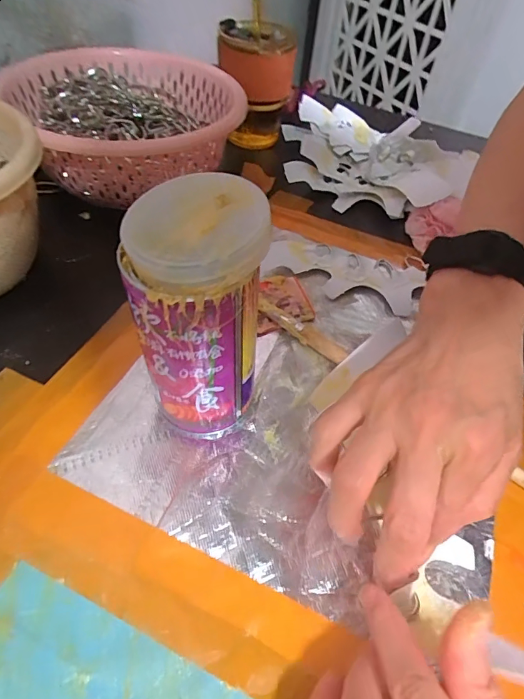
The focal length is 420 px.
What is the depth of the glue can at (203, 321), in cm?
23.8
